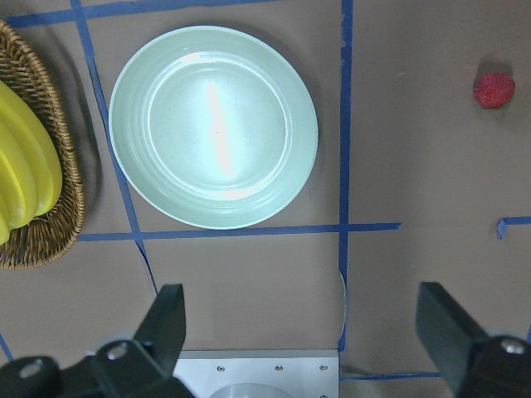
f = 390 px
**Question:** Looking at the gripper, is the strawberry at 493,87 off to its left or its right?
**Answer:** Right

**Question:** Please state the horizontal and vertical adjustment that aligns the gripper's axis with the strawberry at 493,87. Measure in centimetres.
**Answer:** 17.4 centimetres right, 9.5 centimetres up

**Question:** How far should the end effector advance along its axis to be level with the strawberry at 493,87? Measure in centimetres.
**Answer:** 20.1 centimetres

